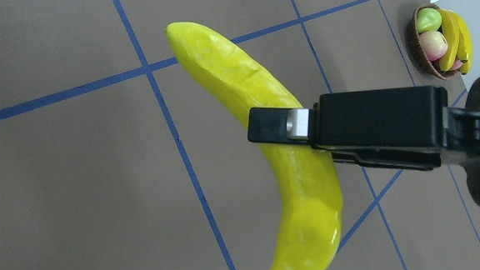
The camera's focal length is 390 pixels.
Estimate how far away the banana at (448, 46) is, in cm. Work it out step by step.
True size ≈ 17.1 cm
Edges: (448, 11), (449, 69)
Size in the image = sqrt((449 - 448)^2 + (69 - 11)^2) = 58 px
Distance = focal length * true size / size in the image = 390 * 17.1 / 58 = 115.0 cm
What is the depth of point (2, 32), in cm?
41.1
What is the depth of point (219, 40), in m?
0.274
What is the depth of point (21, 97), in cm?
40.6
